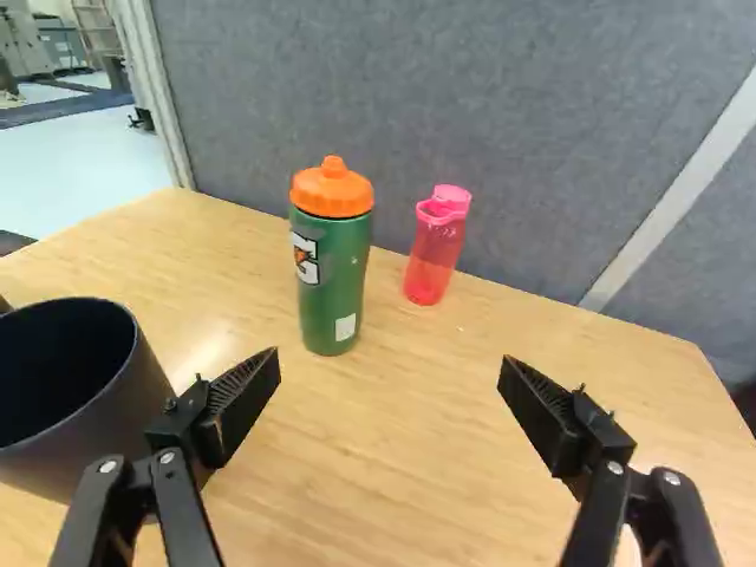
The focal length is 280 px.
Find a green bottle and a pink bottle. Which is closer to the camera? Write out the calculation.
Green bottle: pixel (333, 266), depth: about 25.9 cm
Pink bottle: pixel (436, 247), depth: about 37.0 cm
Depths: 25.9 < 37.0
Answer: green bottle
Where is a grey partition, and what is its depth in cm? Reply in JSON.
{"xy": [402, 106], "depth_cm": 42.0}
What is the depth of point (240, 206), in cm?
59.0
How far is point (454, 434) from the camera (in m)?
0.303
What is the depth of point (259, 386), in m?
0.155
